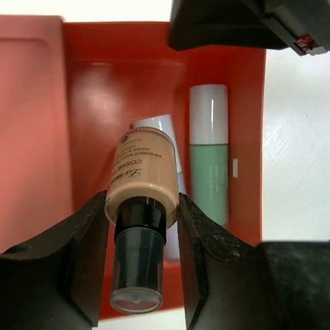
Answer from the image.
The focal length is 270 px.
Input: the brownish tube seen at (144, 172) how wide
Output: Around 2.5cm
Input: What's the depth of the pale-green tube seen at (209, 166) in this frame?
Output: Around 20.9cm
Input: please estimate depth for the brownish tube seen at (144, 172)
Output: Around 13.0cm
